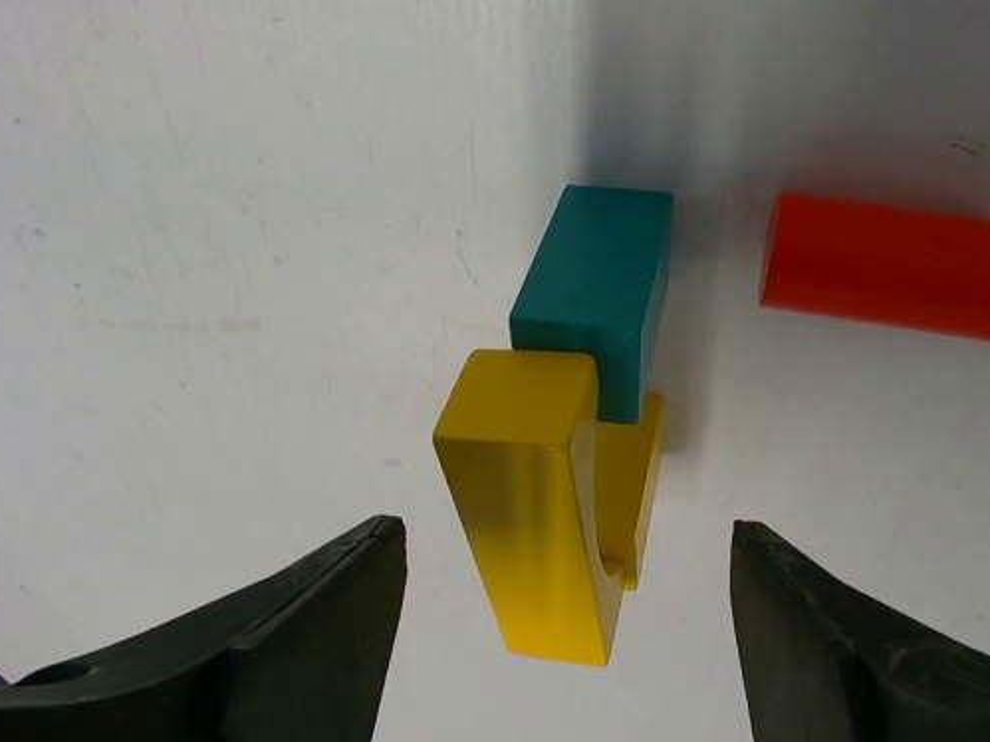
Query: What lateral offset separates the red cylinder seen at column 848, row 258 from the gripper's fingertips? I need it in m. Roughly is fine.
Result: right by 0.06
Query: What distance lies between the yellow block seen at column 516, row 431 and the tips of the gripper? I need it in m. Roughly is fine.
Result: 0.03
Query: In the direction the fingers point, how far is the teal cube seen at column 592, row 298 ahead of the jaws? I need it in m. Roughly is fine.
Result: 0.03
Query: Distance of the red cylinder seen at column 848, row 258 from the lens? I need it in m. Roughly is fine.
Result: 0.16
